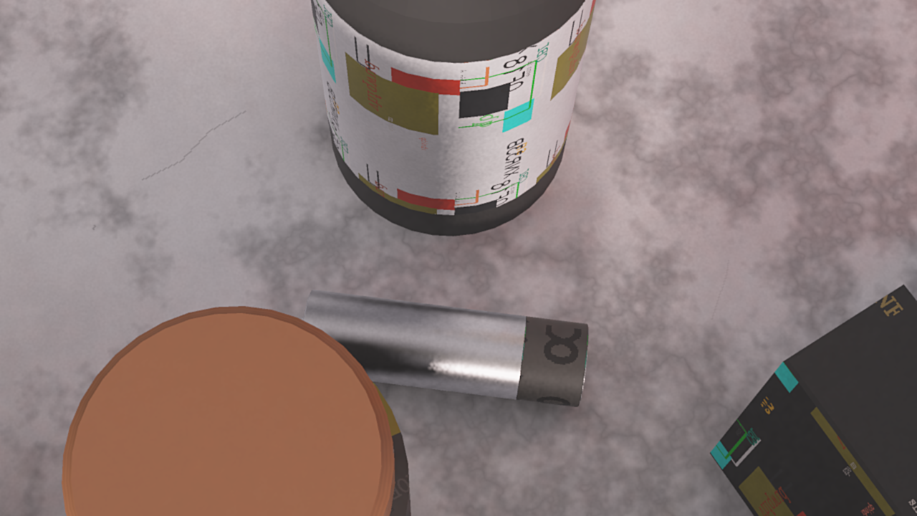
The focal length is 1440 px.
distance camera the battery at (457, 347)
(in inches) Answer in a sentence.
I'd say 13.8 inches.

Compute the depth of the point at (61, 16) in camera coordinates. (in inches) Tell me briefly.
Estimated at 15.9 inches.

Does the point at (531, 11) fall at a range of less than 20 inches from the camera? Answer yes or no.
yes

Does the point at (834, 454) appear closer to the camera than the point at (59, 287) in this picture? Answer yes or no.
yes

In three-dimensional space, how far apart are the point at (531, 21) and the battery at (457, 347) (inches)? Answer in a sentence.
That's roughly 3.8 inches.

